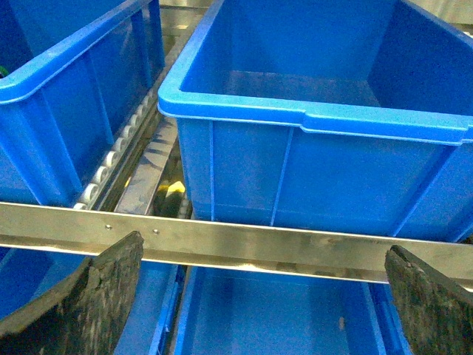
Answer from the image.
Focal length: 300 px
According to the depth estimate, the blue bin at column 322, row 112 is 21.3 centimetres from the camera.
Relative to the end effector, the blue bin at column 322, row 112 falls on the right.
